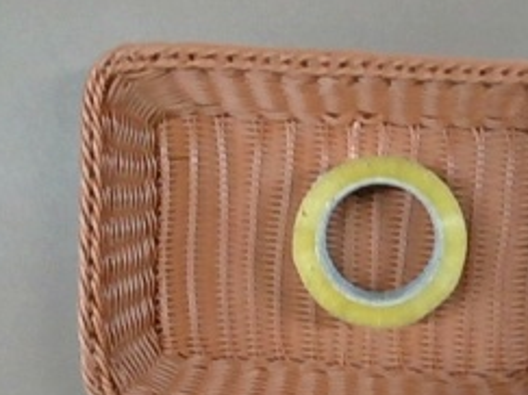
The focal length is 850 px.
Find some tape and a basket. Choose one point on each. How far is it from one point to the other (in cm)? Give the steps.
Tape: at (363, 307), depth ≈ 56.6 cm
Basket: at (209, 139), depth ≈ 59.1 cm
Gap across the image ≈ 15.9 cm
Depth gap = 59.1 − 56.6 = 2.5 cm
Straight-line distance = √(gap across the image² + depth gap²) = √(15.9² + 2.5²) = 16.1 cm
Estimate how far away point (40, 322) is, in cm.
61.6
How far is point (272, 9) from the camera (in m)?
0.586
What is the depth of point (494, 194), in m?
0.590
